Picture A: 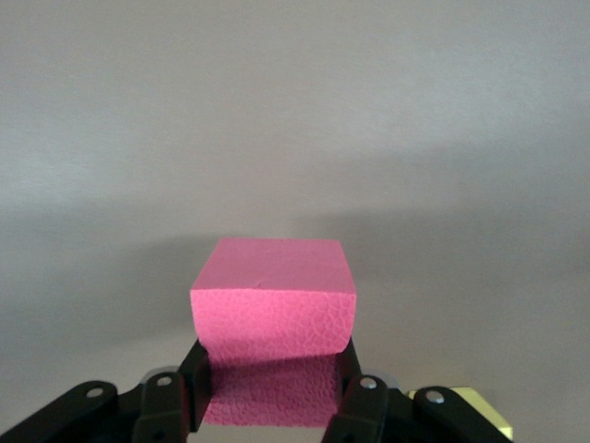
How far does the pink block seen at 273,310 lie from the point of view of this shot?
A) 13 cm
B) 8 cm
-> A
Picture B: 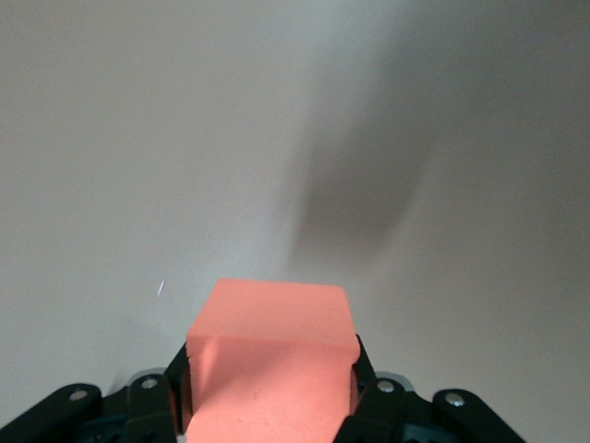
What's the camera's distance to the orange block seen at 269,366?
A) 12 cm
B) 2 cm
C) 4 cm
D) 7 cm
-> A
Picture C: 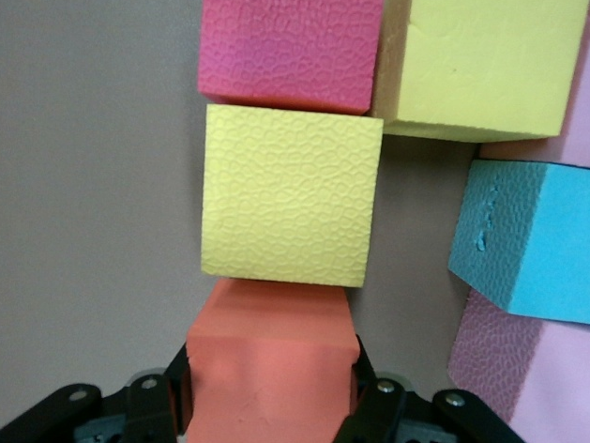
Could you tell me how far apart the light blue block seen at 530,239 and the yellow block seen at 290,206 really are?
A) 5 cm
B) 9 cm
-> B
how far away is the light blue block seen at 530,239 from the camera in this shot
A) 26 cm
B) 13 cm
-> B
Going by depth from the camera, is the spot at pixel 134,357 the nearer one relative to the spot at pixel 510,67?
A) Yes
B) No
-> B
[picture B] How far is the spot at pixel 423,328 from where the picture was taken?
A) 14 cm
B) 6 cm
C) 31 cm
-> C
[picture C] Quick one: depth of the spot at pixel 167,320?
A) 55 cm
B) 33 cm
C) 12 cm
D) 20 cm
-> D
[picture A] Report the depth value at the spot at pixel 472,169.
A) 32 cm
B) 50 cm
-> A
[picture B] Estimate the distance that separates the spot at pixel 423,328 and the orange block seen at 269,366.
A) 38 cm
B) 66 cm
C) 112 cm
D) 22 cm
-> D
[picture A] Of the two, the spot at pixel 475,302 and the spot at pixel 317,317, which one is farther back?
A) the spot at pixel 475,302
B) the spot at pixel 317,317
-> A
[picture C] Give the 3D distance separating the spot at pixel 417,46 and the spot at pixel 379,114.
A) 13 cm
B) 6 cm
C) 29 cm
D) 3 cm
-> D
